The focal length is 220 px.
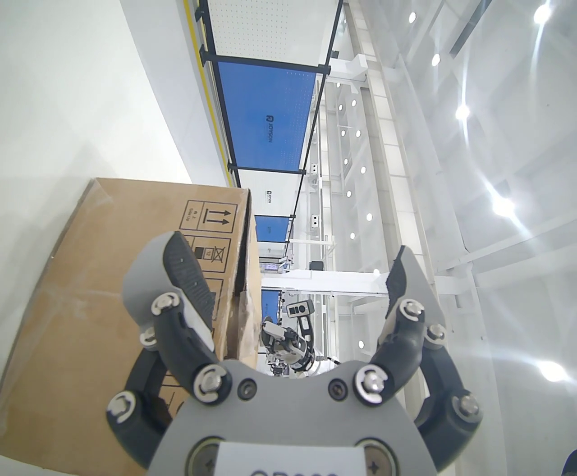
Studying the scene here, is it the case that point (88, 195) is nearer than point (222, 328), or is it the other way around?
point (222, 328)

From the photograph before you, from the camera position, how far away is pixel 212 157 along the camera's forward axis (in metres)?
2.423

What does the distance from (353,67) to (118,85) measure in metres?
10.617

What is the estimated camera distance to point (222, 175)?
2.917 meters

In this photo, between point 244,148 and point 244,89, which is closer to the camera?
point 244,89

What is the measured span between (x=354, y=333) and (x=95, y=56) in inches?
355.82

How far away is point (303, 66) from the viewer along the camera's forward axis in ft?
6.239

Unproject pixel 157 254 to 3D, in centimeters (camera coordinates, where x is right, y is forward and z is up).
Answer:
(-5.6, 8.7, -0.7)

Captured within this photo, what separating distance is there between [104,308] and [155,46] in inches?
66.01

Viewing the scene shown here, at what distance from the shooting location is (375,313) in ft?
25.791

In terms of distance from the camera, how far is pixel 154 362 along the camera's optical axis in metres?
0.075

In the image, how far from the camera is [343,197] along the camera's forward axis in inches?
333.83

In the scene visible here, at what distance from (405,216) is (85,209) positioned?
7.776 metres

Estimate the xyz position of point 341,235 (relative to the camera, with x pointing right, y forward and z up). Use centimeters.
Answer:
(184.5, 833.0, 10.5)

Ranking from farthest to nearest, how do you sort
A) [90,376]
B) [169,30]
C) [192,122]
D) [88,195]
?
[192,122] > [169,30] > [88,195] > [90,376]

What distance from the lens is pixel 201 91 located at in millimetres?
1920

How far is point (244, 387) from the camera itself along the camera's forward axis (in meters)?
0.062

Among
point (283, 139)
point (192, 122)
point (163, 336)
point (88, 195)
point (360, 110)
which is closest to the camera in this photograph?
point (163, 336)

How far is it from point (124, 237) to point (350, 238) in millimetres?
8470

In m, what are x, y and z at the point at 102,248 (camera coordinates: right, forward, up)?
(-0.166, 0.179, -0.009)

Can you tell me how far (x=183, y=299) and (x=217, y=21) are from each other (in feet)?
7.824

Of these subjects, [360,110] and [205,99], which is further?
[360,110]

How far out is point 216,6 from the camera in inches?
59.45
